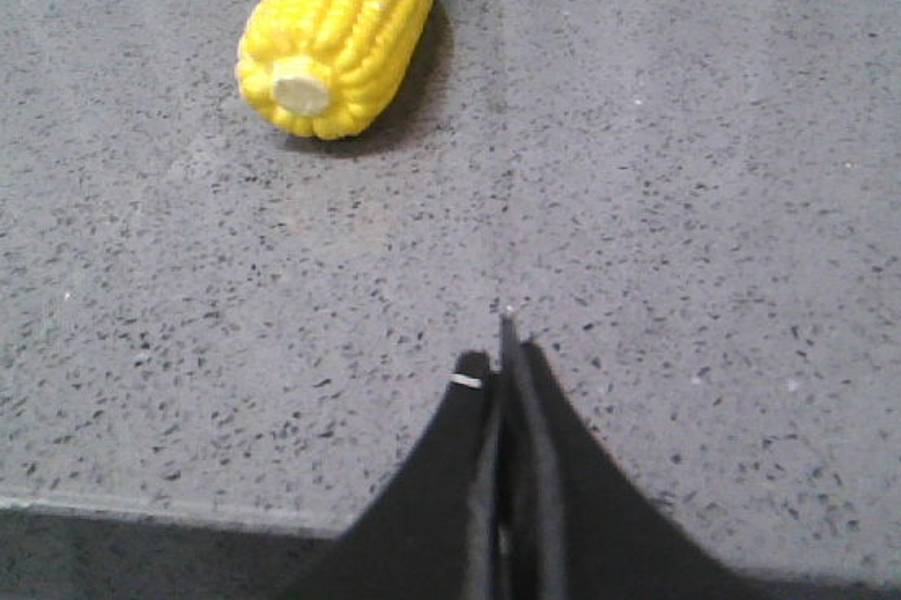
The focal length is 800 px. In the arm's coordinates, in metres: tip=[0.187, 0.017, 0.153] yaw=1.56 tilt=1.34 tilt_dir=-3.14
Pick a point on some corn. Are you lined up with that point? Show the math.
Corn: pixel (326, 46)
Where the gripper would land, going straight down: (529, 579)
Offset right in the picture ~ -0.051 m
Offset up in the picture ~ 0.140 m
Picture right, in the arm's axes = (cos(yaw), sin(yaw)) = (cos(1.56), sin(1.56)) = (0.011, 1.000)
Picture up, in the arm's axes = (-sin(yaw), cos(yaw)) = (-1.000, 0.011)
Move = offset right * picture right + offset up * picture up = -0.051 * (0.011, 1.000) + 0.140 * (-1.000, 0.011) = (-0.141, -0.049) m
New position = tip + move = (0.187, 0.017) + (-0.141, -0.049) = (0.046, -0.032) m
Distance to move = sqrt((-0.141)**2 + (-0.049)**2) = 0.149 m
Lined up (within 0.02 m)? 0.149 >= 0.02, so no
